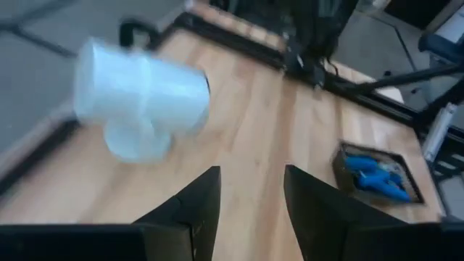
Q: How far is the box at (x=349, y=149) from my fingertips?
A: 42.7 centimetres
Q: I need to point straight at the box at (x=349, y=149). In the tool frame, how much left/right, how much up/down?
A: 22.2 centimetres right, then 13.8 centimetres down
